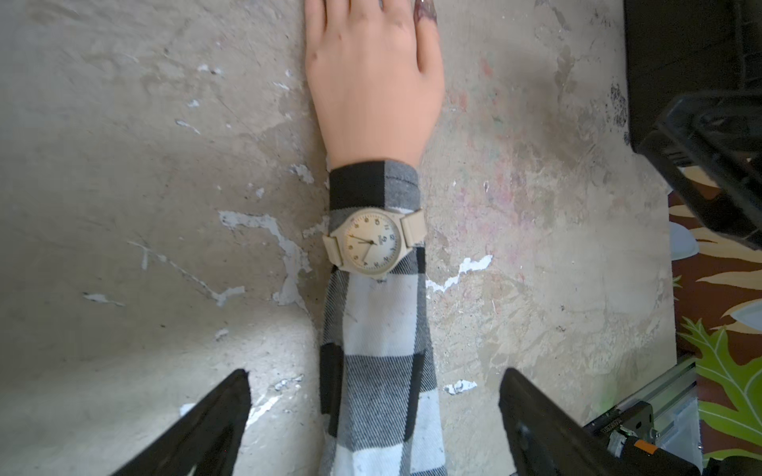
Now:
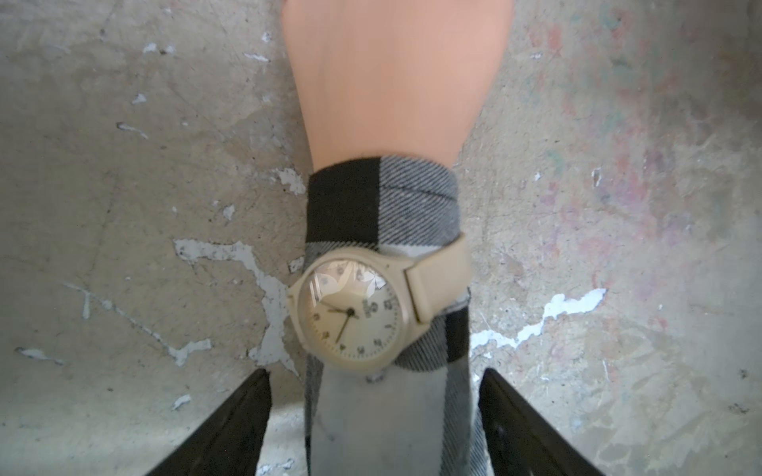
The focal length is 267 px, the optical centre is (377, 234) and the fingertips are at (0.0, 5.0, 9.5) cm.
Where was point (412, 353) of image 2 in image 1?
[402, 264]
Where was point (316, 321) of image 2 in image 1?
[350, 249]
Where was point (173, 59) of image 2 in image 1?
[221, 78]
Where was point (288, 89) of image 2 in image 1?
[303, 111]
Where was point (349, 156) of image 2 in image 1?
[364, 159]
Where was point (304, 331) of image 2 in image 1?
[342, 256]
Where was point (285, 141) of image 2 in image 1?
[300, 146]
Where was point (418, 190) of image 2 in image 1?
[404, 180]
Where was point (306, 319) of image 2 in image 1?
[344, 249]
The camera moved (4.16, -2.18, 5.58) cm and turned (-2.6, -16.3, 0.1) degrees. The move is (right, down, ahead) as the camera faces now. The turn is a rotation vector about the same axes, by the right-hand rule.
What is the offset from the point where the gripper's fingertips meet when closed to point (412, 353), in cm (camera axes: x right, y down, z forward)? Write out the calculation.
Match in image 1: (402, 264)
Lens distortion: small
Corrected for the turn = (402, 264) rotated by (2.6, 16.3, -0.1) degrees = (483, 253)
Parallax in y = 253 − 353 = -100 px
Pixels from centre = 253 − 234 = 19 px
Depth = (focal length × move down − pixels from centre × move ahead) ÷ parallax = (267 × (-2.18) − 19 × 5.58) ÷ (-100) = (-582.06 − 106.02) ÷ (-100) = -688.08 ÷ (-100) = 6.9 cm
Right of the camera ≈ 0.9 cm
Down from the camera ≈ 2.9 cm
From the fingertips = (right, down, depth) − fingertips = (0.9, 2.9, 6.9) − (0.0, 5.0, 9.5) = (0.9, -2.1, -2.6) cm
Between the fingers? no
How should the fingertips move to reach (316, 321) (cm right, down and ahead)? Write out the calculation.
Match in image 1: (350, 249)
Lens distortion: small
Corrected for the turn = (350, 249) rotated by (2.6, 16.3, -0.1) degrees = (427, 237)
Parallax in x = 427 − 316 = 111 px
Pixels from centre = 427 − 377 = 50 px
Depth = (focal length × move right − pixels from centre × move ahead) ÷ parallax = (267 × 4.16 − 50 × 5.58) ÷ 111 = (1110.72 − 279) ÷ 111 = 831.72 ÷ 111 = 7.5 cm
Right of the camera = (x − centre x) × depth ÷ focal length = (316 − 377) × 7.5 ÷ 267 = -1.7 cm
Down from the camera = (y − centre y) × depth ÷ focal length = (321 − 234) × 7.5 ÷ 267 = 2.4 cm
From the fingertips = (right, down, depth) − fingertips = (-1.7, 2.4, 7.5) − (0.0, 5.0, 9.5) = (-1.7, -2.6, -2.0) cm
Between the fingers? no
